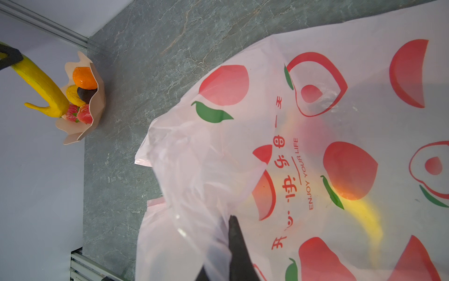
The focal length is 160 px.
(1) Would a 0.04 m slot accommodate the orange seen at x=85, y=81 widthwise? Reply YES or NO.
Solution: NO
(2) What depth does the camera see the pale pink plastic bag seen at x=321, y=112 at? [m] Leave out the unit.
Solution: 0.193
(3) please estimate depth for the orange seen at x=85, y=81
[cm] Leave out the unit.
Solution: 43.0
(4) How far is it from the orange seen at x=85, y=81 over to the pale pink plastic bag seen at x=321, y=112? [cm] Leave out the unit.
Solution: 56.6
